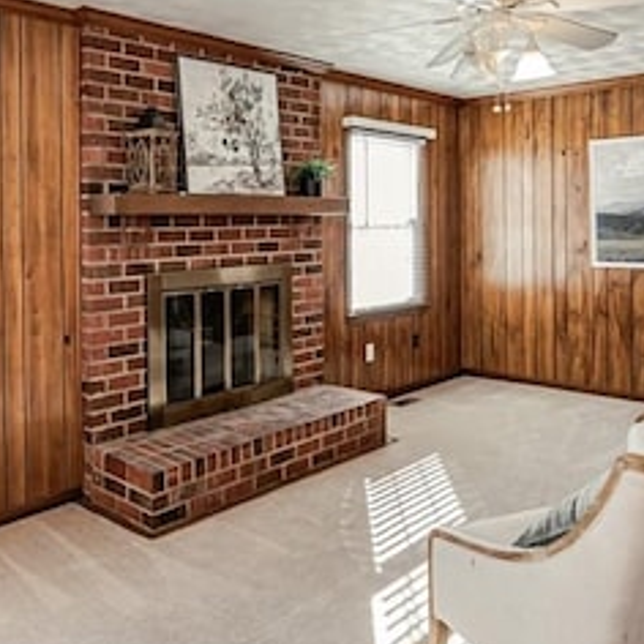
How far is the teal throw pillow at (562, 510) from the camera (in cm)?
185.2
